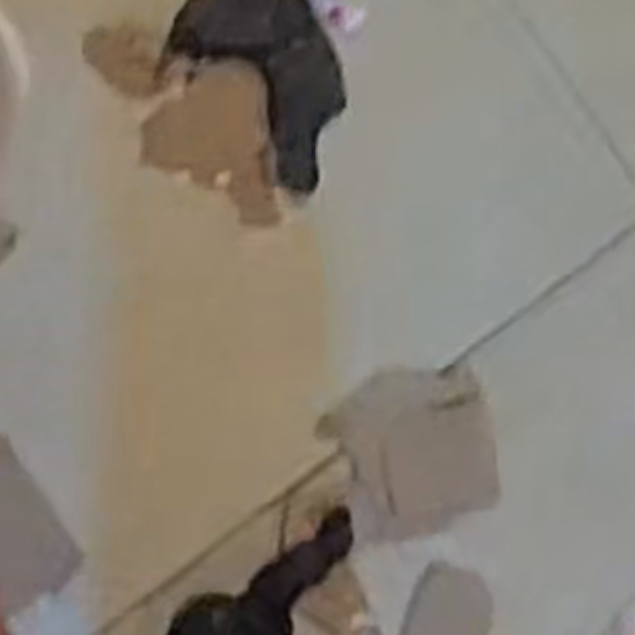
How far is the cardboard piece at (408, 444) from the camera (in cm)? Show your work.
Opposite edges: (380, 371), (447, 529)
Real span ≈ 12.5 cm
Span in pixels = √((447 − 380)² + (529 − 371)²) = 172 px
Focal length ≈ 1580 px
Distance = focal length × real span ÷ span in pixels = 1580 × 12.5 ÷ 172 = 114.8 cm
